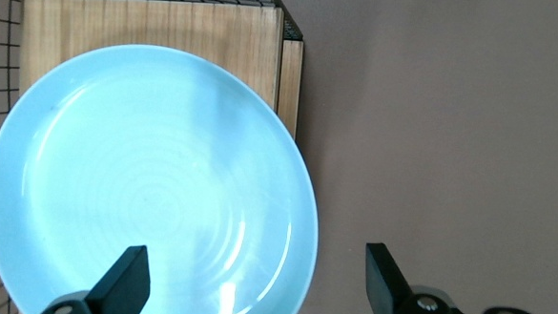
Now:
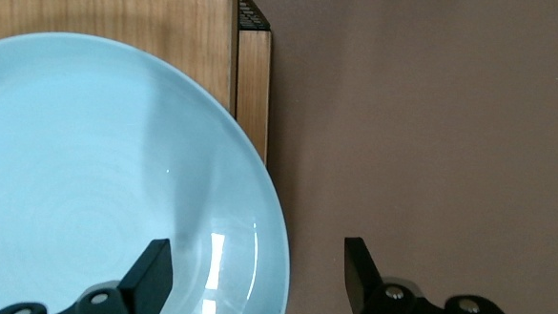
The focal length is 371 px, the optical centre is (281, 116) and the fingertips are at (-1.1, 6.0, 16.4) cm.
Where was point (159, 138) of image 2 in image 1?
[214, 131]
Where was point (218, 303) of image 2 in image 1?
[255, 268]
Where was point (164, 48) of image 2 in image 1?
[223, 58]
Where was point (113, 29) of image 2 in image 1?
[183, 41]
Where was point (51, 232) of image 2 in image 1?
[124, 202]
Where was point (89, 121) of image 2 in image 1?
[159, 114]
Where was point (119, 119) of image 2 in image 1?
[183, 114]
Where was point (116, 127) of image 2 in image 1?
[181, 120]
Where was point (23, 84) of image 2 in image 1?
[111, 83]
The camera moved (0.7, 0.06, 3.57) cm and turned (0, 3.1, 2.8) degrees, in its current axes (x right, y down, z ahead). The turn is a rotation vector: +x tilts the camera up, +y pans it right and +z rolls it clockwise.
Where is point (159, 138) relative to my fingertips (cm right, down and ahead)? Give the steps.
Same point in image 1: (214, 131)
Lens distortion: small
With the camera's turn undone = (214, 131) rotated by (0, -3.1, -2.8) degrees = (194, 135)
Shift in x = 194 - 159 = 35 px
Pixels from centre = 194 - 281 = -87 px
Depth = (focal length · move right - pixels from centre · move ahead) / shift = (371 · 0.7 - (-87) · 3.57) / 35 = (259.7 - (-310.59)) / 35 = 570.29 / 35 = 16.3 cm
Right of the camera = (x - centre x) · depth / focal length = (159 - 281) · 16.3 / 371 = -5.4 cm
Down from the camera = (y - centre y) · depth / focal length = (138 - 116) · 16.3 / 371 = 1.0 cm
From the fingertips = (right, down, depth) - fingertips = (-5.4, 1.0, 16.3) - (-1.1, 6.0, 16.4) = (-4.3, -5.0, -0.1) cm
Would the fingertips close on that exact spot? no
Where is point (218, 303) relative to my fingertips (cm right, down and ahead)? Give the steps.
Same point in image 1: (255, 268)
Lens distortion: small
With the camera's turn undone = (255, 268) rotated by (0, -3.1, -2.8) degrees = (242, 270)
Shift in y = 270 - 303 = -33 px
Pixels from centre = 270 - 116 = 154 px
Depth = (focal length · move down - pixels from centre · move ahead) / shift = (371 · 0.06 - 154 · 3.57) / (-33) = (22.26 - 549.78) / (-33) = -527.52 / (-33) = 16.0 cm
Right of the camera = (x - centre x) · depth / focal length = (218 - 281) · 16.0 / 371 = -2.7 cm
Down from the camera = (y - centre y) · depth / focal length = (303 - 116) · 16.0 / 371 = 8.1 cm
From the fingertips = (right, down, depth) - fingertips = (-2.7, 8.1, 16.0) - (-1.1, 6.0, 16.4) = (-1.6, 2.1, -0.4) cm
Would the fingertips close on that exact spot? no
